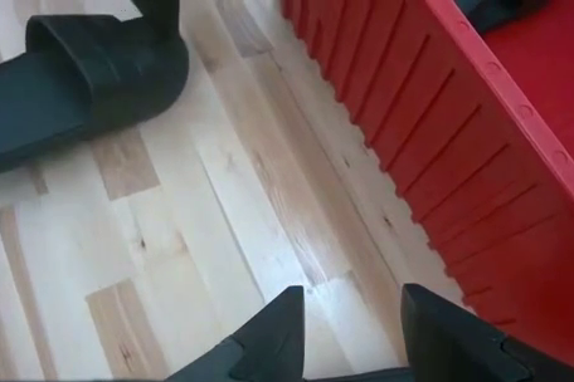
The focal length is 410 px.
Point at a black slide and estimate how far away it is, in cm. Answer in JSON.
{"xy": [97, 76], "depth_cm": 34.3}
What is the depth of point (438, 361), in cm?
8.1
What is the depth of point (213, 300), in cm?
35.5
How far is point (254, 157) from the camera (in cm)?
41.1
